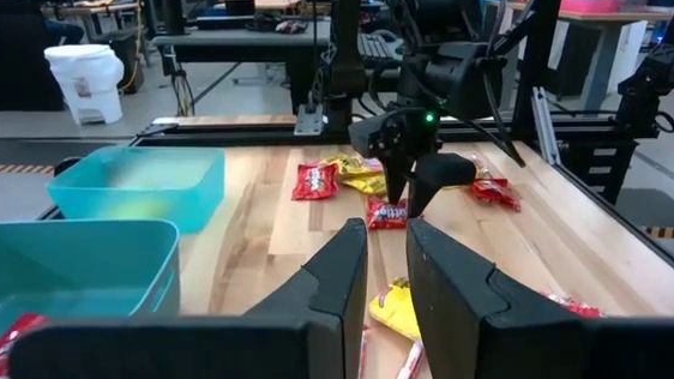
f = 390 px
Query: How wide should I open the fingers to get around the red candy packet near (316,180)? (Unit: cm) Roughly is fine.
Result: 6 centimeters
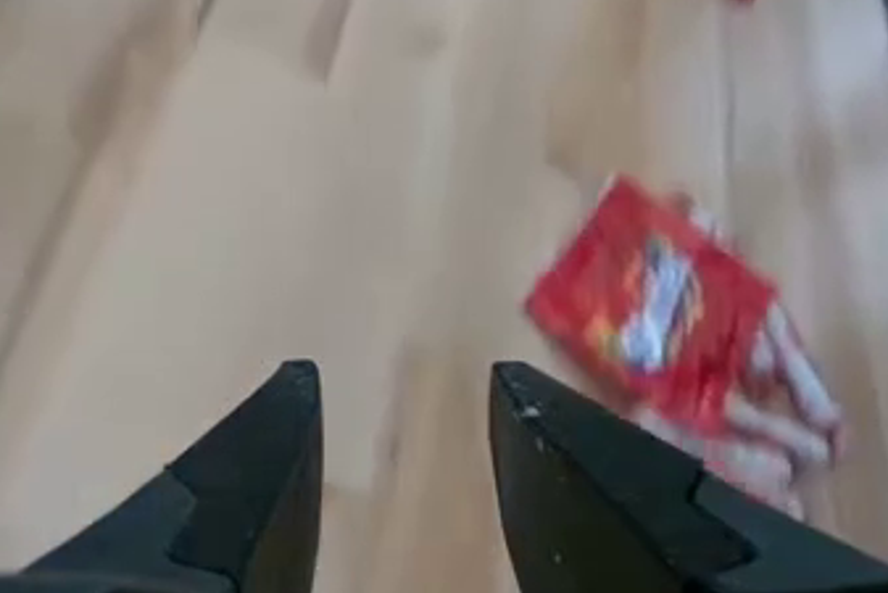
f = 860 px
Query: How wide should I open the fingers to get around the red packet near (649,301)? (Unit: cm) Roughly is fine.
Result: 7 centimeters
